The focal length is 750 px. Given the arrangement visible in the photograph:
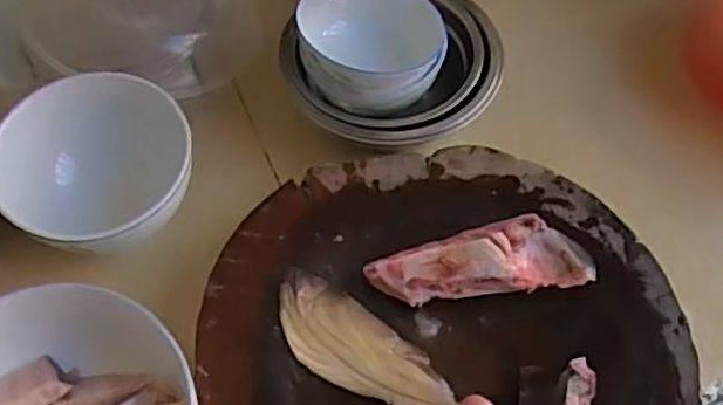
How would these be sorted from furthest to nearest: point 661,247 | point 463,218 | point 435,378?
point 661,247
point 463,218
point 435,378

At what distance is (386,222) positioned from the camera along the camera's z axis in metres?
0.51

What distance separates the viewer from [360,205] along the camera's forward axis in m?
0.52

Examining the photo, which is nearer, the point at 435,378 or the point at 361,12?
the point at 435,378

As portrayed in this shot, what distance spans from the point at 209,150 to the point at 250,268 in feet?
0.45

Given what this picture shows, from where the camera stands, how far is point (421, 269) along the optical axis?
0.47 m

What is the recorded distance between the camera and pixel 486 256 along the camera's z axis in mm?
476

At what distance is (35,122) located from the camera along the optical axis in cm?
51.9

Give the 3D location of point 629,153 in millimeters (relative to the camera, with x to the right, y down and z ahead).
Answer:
(214, -39, 602)

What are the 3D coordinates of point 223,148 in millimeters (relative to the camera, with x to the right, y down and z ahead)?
(-110, -43, 594)

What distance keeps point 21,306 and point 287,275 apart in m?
0.17

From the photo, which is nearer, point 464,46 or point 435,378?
point 435,378

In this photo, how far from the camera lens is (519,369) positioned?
1.512ft

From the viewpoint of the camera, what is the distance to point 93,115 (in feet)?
1.76

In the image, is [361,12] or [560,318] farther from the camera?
[361,12]

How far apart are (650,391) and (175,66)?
42.2 cm

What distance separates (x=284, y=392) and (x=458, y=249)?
14.1cm

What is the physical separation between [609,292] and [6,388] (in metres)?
0.39

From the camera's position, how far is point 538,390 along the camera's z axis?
444 mm

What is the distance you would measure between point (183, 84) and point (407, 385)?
31.6cm

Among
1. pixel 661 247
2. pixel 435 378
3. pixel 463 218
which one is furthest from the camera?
pixel 661 247

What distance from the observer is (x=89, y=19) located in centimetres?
56.2

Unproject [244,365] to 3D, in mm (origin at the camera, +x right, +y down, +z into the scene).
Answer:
(-73, 102, 460)
